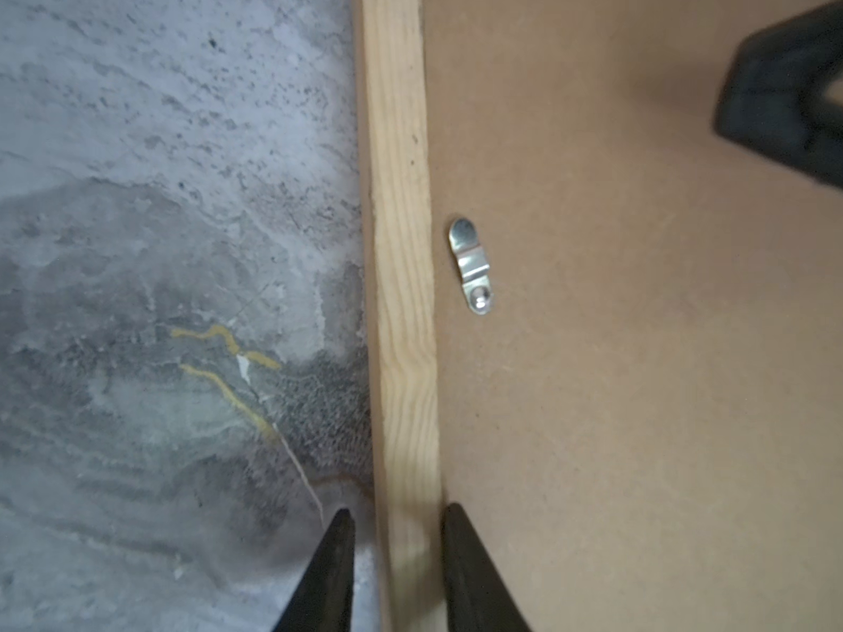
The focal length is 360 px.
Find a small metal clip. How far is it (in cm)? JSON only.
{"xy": [473, 265], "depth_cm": 10.1}
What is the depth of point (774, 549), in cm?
13.3
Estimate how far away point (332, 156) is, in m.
0.099
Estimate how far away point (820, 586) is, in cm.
13.9
